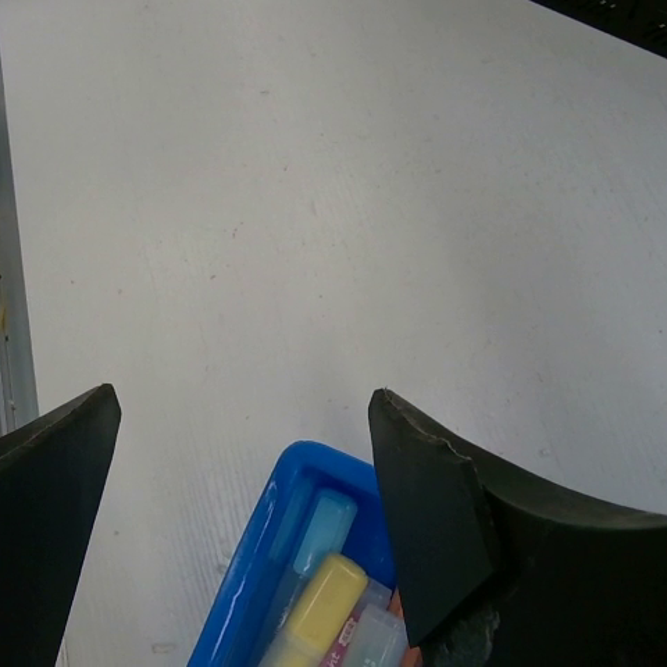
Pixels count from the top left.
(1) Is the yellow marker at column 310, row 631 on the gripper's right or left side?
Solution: Right.
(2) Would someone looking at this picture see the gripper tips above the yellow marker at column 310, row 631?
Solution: Yes.
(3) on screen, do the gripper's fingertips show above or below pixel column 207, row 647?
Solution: Above.
